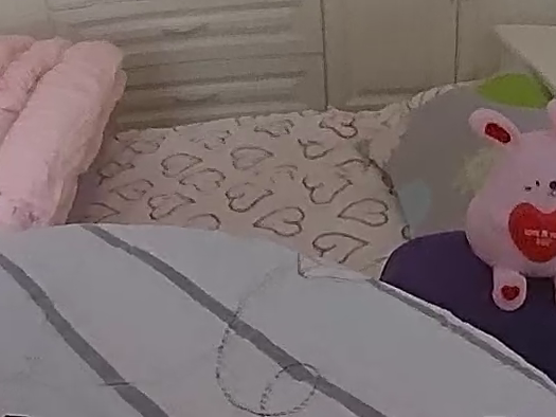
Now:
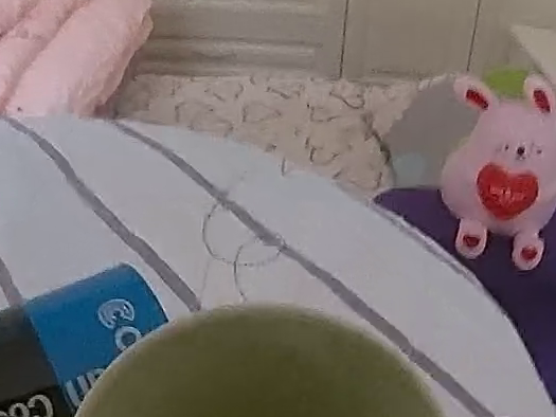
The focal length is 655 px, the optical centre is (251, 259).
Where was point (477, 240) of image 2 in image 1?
[516, 291]
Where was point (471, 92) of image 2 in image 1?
[491, 126]
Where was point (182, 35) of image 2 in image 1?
[159, 83]
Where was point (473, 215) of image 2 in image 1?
[508, 262]
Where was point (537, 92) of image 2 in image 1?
out of view
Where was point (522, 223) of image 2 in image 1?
out of view
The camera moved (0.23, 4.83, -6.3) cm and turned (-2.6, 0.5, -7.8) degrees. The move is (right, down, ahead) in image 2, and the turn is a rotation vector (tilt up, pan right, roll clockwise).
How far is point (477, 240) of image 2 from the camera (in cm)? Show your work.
Same point in image 1: (516, 291)
Lens distortion: too large to triangulate
Depth by eye ~ 56.8 cm
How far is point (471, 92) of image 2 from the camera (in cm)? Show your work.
Same point in image 1: (491, 126)
Lens distortion: too large to triangulate
Depth by eye ~ 54.6 cm
